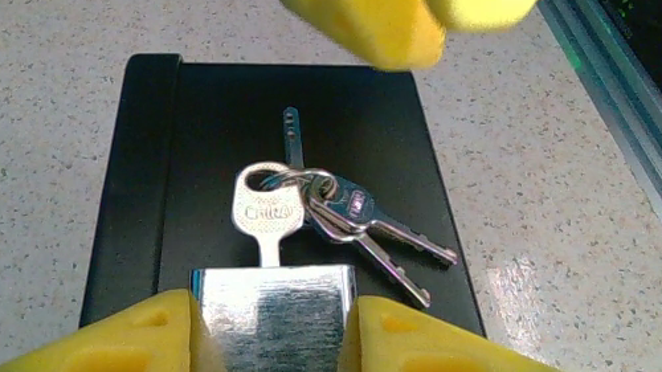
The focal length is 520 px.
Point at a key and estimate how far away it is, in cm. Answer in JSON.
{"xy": [266, 203], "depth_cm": 10.5}
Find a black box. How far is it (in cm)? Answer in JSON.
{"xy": [150, 166], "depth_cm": 12.9}
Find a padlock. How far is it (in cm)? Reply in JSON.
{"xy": [272, 344], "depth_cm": 8.4}
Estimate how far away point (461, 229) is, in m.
0.314
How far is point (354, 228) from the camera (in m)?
0.110
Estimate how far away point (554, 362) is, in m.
0.267
